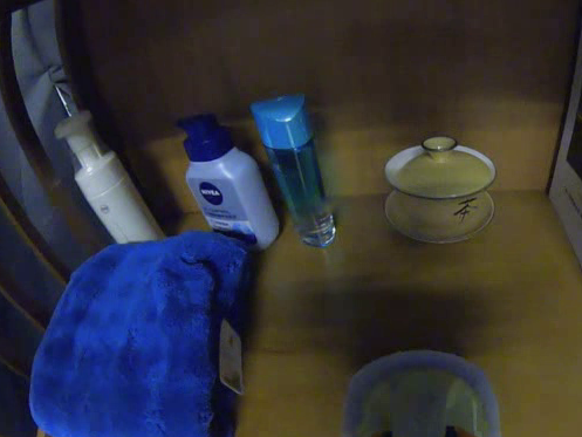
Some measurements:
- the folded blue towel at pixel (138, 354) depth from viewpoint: 21.0 centimeters
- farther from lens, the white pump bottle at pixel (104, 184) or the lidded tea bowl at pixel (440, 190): the white pump bottle
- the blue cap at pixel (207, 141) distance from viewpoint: 28.3 centimeters
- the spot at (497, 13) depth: 22.5 centimeters
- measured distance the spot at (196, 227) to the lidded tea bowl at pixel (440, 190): 26.9 centimeters
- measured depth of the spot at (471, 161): 27.0 centimeters
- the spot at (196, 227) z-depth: 42.0 centimeters
